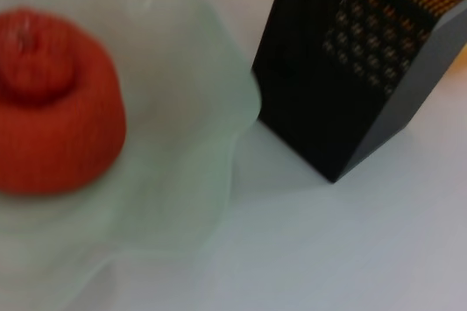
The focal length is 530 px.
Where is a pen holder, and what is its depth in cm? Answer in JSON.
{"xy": [344, 79], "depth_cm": 23.8}
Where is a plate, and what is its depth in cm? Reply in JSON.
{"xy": [169, 201], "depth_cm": 24.1}
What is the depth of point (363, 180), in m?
0.29
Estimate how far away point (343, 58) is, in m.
0.23
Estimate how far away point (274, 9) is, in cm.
24.8
